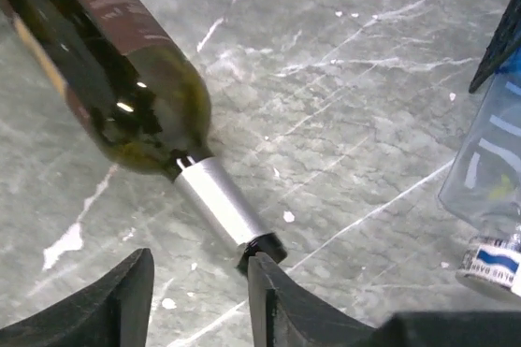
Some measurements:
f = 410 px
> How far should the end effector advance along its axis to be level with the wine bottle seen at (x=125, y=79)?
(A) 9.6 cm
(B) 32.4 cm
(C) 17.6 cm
(A)
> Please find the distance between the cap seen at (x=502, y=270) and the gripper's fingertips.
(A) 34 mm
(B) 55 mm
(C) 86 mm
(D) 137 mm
(D)
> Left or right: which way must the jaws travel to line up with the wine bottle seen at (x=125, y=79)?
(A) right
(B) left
(B)
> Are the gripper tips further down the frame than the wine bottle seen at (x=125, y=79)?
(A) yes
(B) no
(A)
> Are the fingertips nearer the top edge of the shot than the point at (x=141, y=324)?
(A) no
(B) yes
(B)
